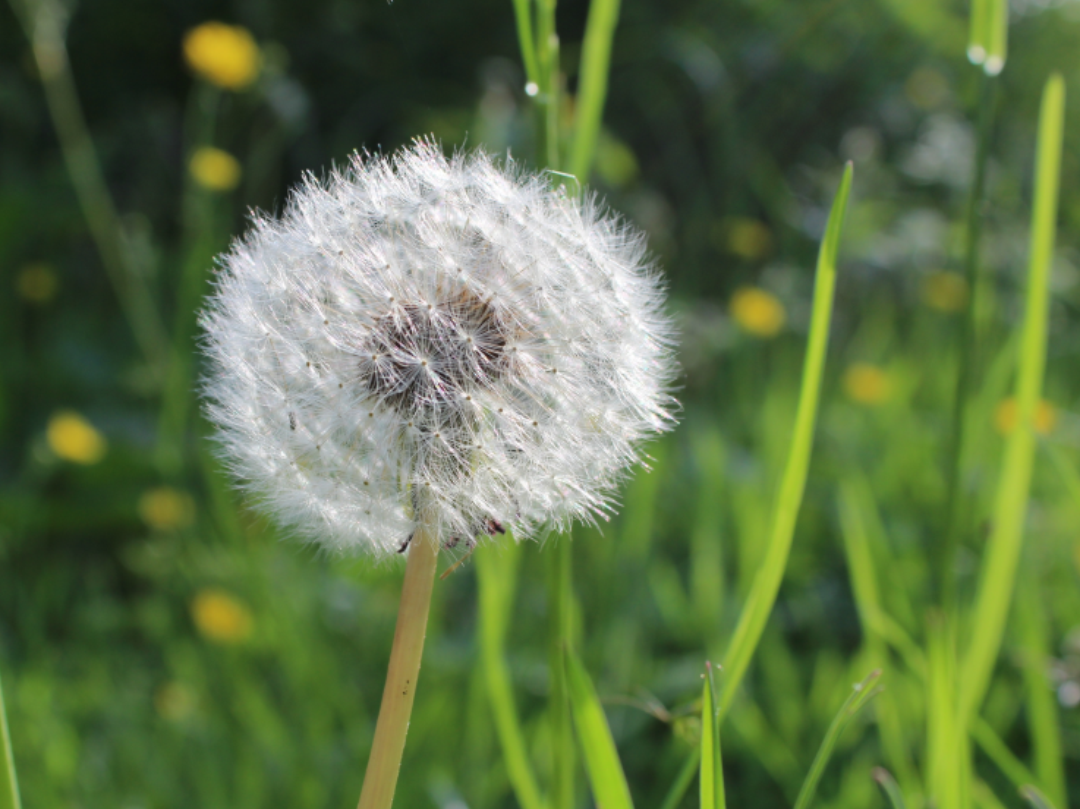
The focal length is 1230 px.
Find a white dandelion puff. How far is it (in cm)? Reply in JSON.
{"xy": [435, 352], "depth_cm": 12.0}
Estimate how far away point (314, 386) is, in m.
0.12
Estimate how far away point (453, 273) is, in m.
0.12
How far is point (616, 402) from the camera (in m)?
0.12
